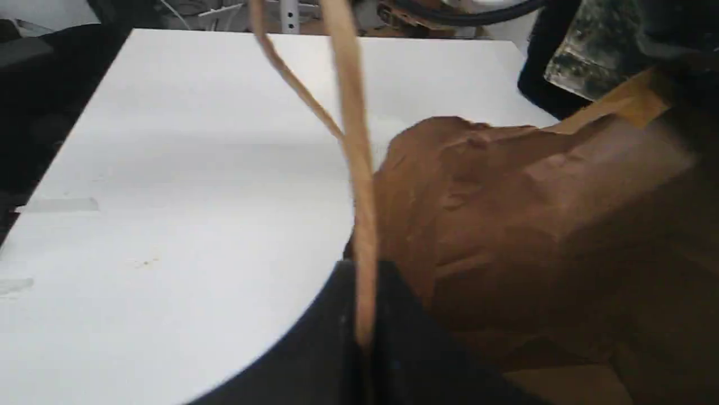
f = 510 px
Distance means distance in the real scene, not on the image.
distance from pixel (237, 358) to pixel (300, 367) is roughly 38.5 centimeters
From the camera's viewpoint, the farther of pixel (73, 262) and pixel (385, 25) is pixel (385, 25).
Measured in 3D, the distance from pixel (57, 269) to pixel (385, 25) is 265.9 centimeters.
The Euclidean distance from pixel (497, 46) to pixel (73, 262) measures 79.9 centimeters.
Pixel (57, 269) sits 47.9 centimeters from the camera.
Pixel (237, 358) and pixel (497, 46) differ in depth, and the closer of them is pixel (237, 358).
